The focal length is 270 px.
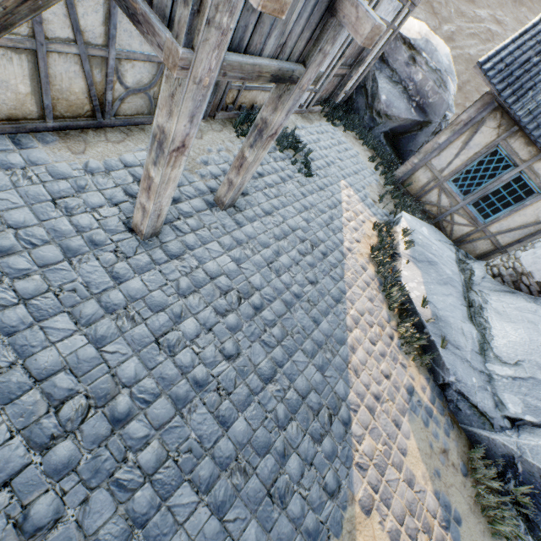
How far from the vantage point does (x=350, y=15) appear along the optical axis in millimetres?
2275

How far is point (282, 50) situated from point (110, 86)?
249 cm

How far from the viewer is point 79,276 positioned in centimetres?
288

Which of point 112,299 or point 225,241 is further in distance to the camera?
point 225,241

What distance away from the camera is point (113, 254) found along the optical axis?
3170 millimetres

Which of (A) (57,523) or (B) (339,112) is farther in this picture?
(B) (339,112)

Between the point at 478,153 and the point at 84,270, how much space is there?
8.96 metres

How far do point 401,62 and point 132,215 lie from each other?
967cm

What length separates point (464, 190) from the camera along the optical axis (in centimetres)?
754

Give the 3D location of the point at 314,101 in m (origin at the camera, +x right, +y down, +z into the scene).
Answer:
(1.19, -4.62, 7.37)

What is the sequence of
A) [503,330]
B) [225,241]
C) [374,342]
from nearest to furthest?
[225,241]
[374,342]
[503,330]

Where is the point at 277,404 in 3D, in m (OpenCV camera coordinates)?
(0.09, 1.66, 3.35)

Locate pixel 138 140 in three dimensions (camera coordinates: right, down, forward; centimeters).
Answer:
(-202, -198, 414)

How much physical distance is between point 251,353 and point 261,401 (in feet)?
1.89

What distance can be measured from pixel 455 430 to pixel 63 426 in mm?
5805

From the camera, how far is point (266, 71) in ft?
7.67

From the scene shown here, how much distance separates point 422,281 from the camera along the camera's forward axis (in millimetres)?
6020

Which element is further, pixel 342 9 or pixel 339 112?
pixel 339 112

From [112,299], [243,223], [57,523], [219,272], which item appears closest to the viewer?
[57,523]

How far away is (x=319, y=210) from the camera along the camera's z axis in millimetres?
5793

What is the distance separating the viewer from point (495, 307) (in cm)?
618

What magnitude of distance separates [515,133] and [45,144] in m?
9.35

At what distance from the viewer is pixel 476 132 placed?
22.5 feet
